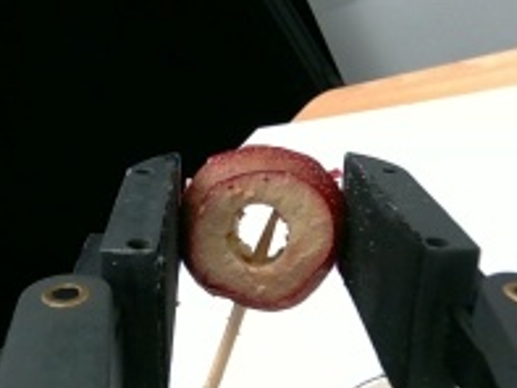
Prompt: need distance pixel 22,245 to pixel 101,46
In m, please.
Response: About 0.52 meters.

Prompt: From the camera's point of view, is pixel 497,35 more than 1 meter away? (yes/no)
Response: Yes.

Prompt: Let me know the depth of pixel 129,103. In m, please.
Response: I'd say 1.43 meters.

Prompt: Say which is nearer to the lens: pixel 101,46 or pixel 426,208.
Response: Pixel 426,208 is closest.

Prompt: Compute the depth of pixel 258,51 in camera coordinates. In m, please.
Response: 1.69 meters from the camera.

